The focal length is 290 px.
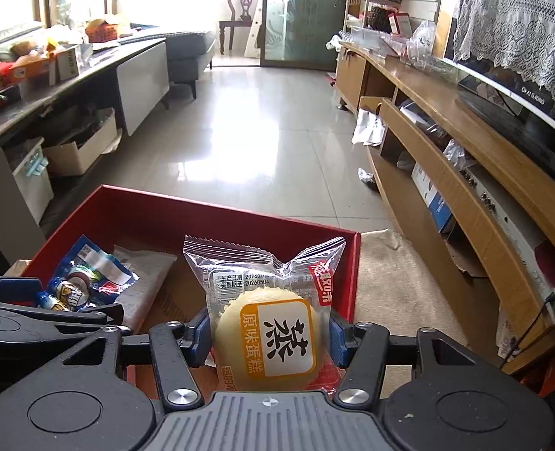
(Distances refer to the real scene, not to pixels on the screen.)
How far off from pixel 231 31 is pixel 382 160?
107.32 inches

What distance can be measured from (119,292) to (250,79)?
6.437ft

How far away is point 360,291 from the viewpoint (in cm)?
27.2

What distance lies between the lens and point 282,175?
36.34 inches

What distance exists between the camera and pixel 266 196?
0.83m

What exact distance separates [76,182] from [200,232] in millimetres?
596

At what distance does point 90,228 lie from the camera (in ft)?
0.87

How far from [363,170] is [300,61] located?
1.75 m

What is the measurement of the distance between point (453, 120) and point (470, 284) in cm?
31.3

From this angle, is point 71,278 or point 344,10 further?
point 344,10

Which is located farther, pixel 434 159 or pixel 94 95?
pixel 94 95

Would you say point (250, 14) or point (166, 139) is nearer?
point (166, 139)

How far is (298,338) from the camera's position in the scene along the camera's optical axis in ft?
0.36

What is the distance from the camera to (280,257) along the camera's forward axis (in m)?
0.27

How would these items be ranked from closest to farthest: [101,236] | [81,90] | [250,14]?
[101,236]
[81,90]
[250,14]

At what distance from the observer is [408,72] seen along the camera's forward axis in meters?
0.71

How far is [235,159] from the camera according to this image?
0.98m

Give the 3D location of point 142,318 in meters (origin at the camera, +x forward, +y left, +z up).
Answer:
(0.215, 0.113, -0.076)

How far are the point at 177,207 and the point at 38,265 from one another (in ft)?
0.49

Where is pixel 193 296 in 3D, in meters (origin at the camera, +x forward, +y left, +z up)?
(0.258, 0.078, -0.066)

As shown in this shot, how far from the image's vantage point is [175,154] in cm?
98.8

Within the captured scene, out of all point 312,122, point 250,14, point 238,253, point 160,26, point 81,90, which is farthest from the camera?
point 250,14

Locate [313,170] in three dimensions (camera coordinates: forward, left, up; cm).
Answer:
(95.5, -12.0, 18.5)
